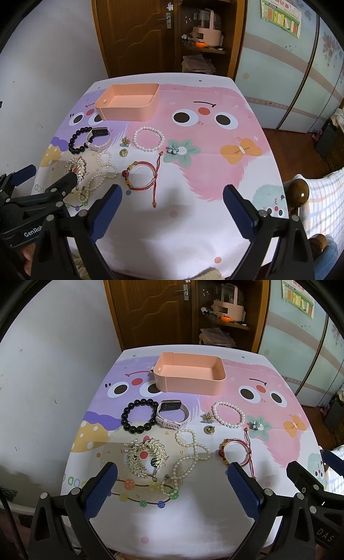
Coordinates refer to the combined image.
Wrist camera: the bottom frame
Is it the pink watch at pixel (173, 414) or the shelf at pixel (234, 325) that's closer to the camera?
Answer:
the pink watch
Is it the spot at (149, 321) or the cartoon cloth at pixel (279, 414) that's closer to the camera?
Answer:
the cartoon cloth at pixel (279, 414)
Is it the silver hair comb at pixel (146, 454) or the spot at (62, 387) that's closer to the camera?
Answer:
the silver hair comb at pixel (146, 454)
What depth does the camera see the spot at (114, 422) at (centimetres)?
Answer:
about 27.9 centimetres
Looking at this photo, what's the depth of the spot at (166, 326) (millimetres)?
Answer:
about 1146 millimetres
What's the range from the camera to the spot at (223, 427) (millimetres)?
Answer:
about 256 millimetres
